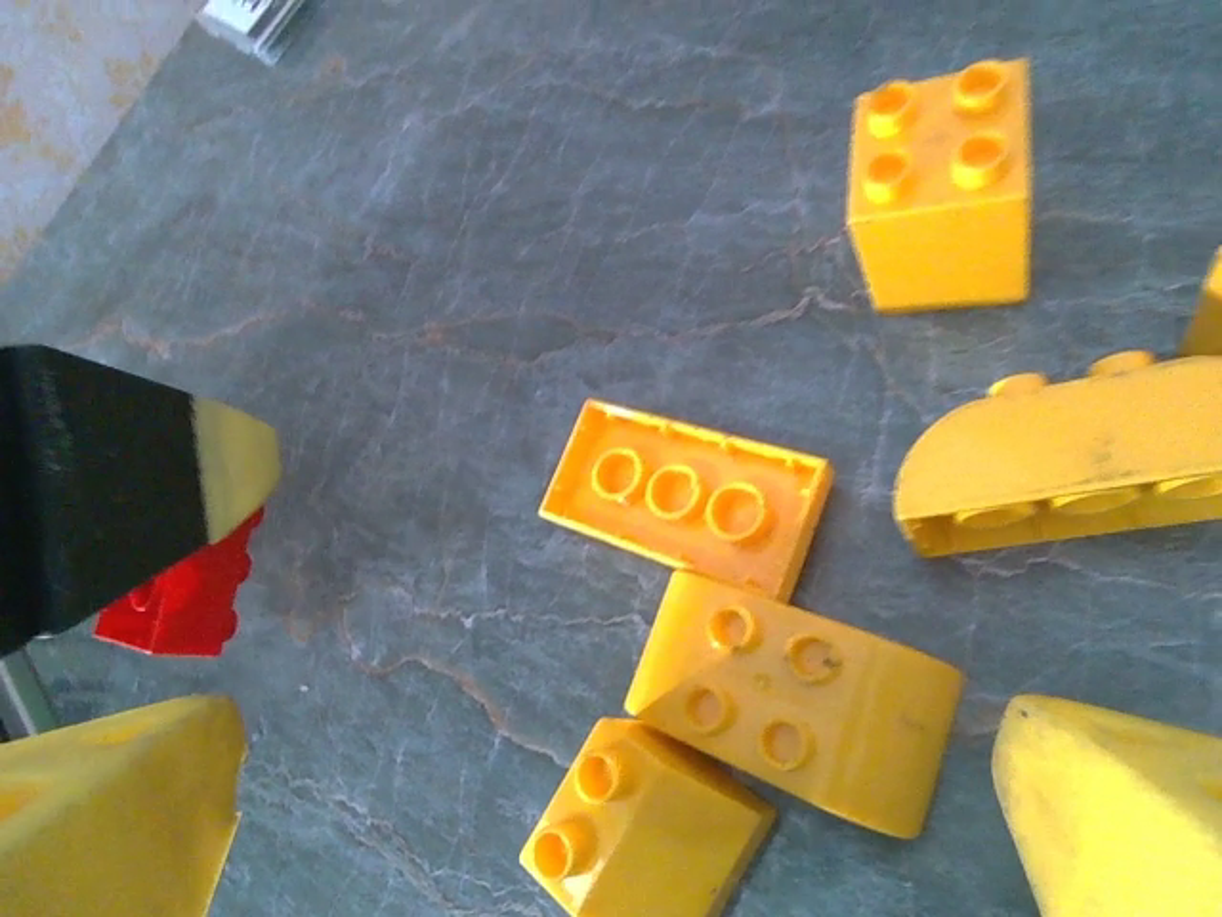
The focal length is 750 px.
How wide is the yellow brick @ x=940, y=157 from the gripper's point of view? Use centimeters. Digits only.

3.2

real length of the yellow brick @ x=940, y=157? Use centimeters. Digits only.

4.7

